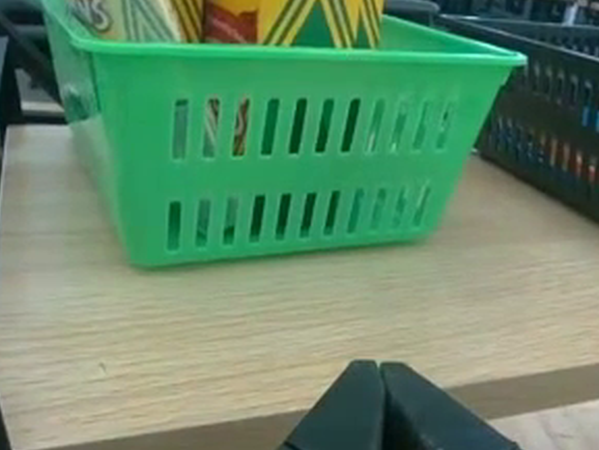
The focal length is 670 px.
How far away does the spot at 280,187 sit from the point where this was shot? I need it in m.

Looks like 0.165 m.

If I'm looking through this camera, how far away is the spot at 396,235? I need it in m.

It's 0.190 m away.

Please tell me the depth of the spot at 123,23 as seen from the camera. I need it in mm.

157 mm.

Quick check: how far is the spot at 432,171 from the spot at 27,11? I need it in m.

I'd say 0.983 m.

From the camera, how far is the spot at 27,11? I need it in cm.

It's roughly 101.2 cm from the lens.

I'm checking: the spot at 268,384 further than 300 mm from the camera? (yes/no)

No

